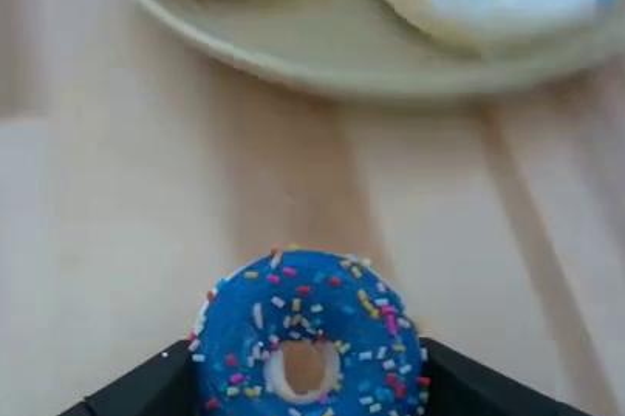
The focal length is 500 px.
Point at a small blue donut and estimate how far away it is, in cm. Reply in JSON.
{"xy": [308, 296], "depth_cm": 9.6}
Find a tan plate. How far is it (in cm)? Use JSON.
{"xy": [325, 42], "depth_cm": 14.0}
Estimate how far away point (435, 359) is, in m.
0.09
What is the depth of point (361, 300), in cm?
9.5
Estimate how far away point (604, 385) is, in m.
0.11
